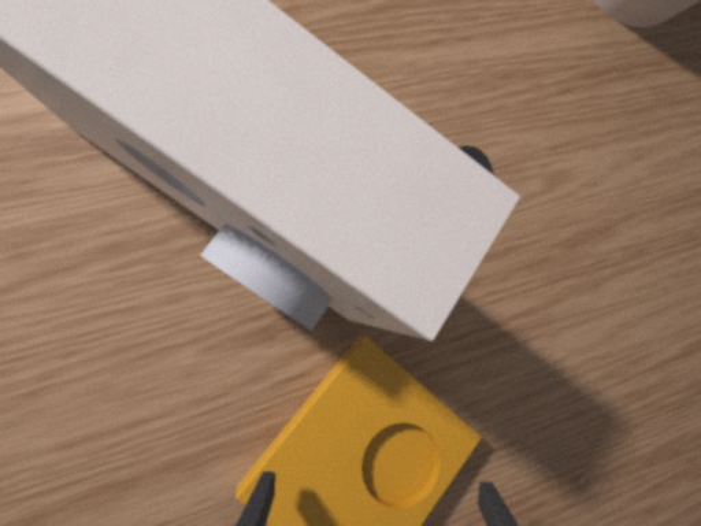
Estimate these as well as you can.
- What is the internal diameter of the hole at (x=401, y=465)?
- 34 mm
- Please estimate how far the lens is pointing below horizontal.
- 78°
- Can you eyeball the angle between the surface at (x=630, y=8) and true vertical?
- 7°
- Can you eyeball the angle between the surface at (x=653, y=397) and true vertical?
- 90°
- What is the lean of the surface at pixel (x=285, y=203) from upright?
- 90°
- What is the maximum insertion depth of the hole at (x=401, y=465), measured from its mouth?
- 6 mm
